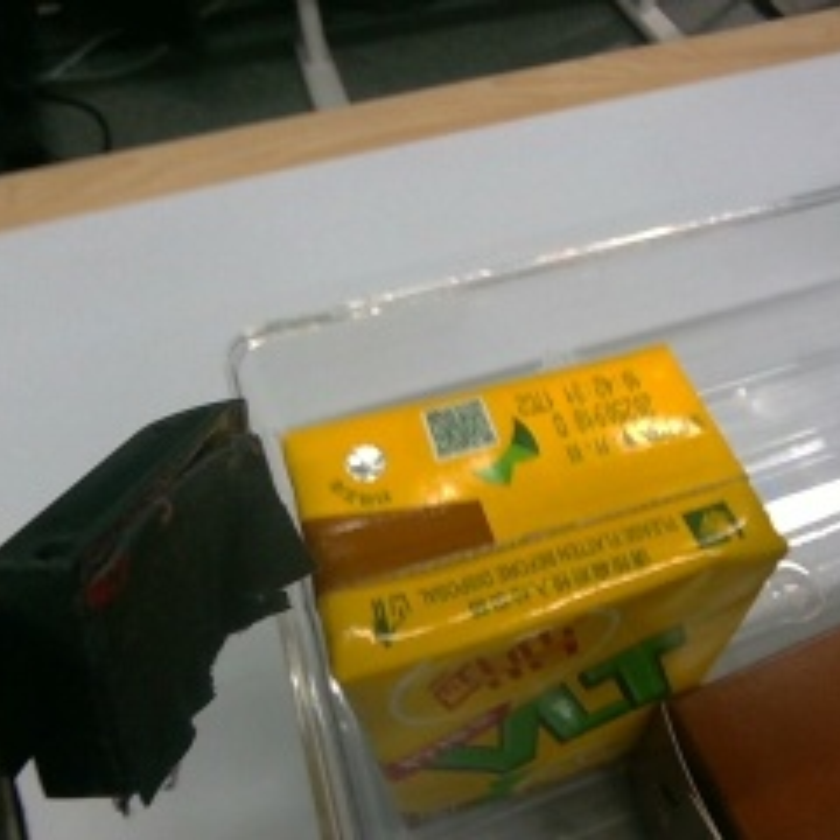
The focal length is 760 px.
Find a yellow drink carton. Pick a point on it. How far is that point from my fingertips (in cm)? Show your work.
Where the fingertips would meet: at (557, 434), depth ≈ 11.2 cm
Yellow drink carton: at (544, 540), depth ≈ 10.3 cm
Forward = object depth - fingertip depth = 10.3 - 11.2 = -0.9 cm
Right of the fingertips ≈ -0.3 cm
Down from the fingertips ≈ 1.4 cm
Straight-line distance = sqrt(forward^2 + right^2 + down^2) = sqrt((-0.9)^2 + (-0.3)^2 + 1.4^2) = 1.7 cm
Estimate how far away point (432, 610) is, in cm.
9.7
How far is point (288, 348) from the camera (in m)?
0.18
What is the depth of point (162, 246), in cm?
31.7
